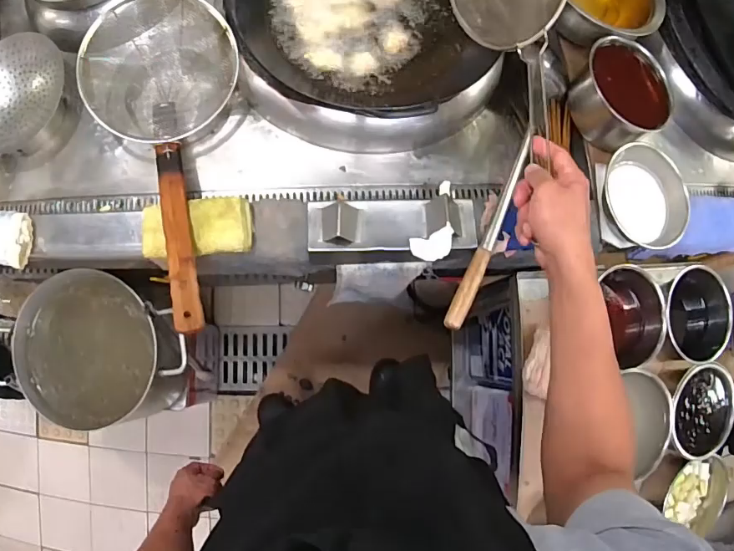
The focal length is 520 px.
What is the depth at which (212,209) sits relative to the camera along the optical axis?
28.26 inches

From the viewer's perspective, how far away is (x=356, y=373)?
142.7cm

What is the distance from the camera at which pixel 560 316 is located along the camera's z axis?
1.573 ft

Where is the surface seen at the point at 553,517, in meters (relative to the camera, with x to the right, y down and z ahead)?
(0.187, 0.230, 0.433)

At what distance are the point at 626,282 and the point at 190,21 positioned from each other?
0.836 metres

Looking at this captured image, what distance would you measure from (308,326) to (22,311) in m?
0.821

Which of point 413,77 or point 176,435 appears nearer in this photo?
point 413,77

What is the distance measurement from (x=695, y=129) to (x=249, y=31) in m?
0.876

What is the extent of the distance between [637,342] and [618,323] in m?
0.059

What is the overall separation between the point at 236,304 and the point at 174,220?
783 millimetres

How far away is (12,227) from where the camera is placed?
66.8cm

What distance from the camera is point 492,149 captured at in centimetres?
86.7

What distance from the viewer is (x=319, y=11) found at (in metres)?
0.747

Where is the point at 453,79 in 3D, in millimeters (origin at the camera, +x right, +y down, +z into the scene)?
(145, -300, 757)

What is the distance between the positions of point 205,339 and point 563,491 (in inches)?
46.98

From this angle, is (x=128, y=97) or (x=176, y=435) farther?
(x=176, y=435)

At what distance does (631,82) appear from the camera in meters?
0.727

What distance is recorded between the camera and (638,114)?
71.4cm

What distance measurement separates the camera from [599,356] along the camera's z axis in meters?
0.448

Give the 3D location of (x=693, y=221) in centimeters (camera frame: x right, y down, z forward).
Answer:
(61.6, -8.3, 81.4)
